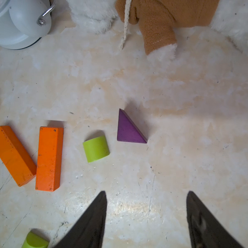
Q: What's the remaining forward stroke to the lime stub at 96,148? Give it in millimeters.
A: ~107 millimeters
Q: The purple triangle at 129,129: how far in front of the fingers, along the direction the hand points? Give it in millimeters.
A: ~106 millimeters
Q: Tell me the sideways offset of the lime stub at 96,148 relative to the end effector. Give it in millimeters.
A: left 72 millimeters
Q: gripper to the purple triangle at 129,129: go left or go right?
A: left
